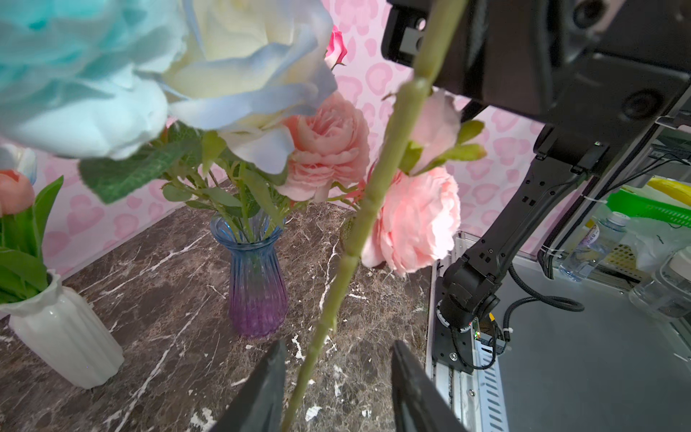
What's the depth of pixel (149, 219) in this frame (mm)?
About 653 mm
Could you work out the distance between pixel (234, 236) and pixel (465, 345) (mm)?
About 460 mm
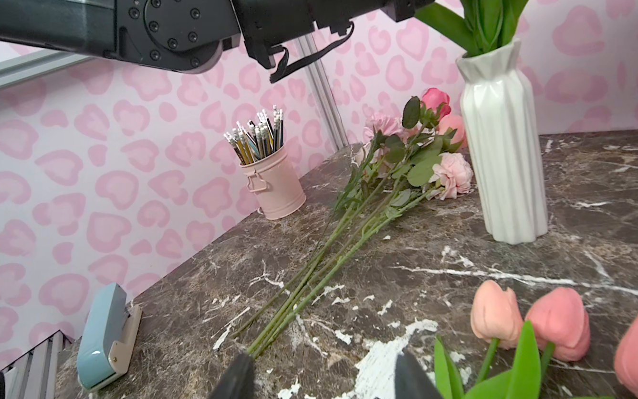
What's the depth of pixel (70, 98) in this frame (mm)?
About 567 mm
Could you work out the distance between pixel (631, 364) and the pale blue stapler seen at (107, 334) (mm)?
About 507 mm
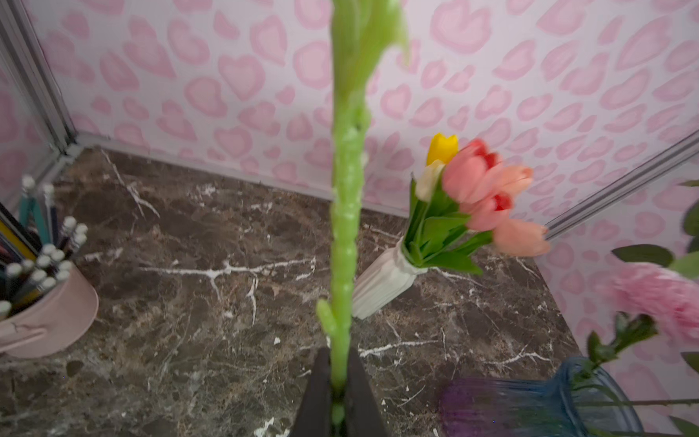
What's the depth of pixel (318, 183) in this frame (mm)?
About 621 mm
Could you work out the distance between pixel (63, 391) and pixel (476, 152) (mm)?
About 483 mm
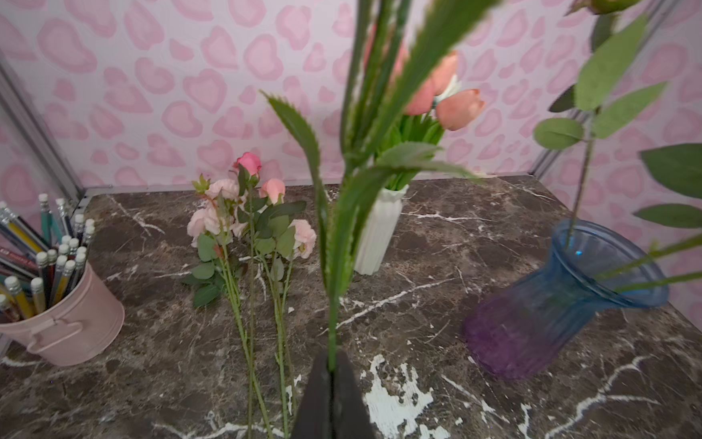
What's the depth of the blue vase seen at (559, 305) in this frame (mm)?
About 323 mm
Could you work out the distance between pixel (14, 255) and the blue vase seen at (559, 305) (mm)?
About 573 mm
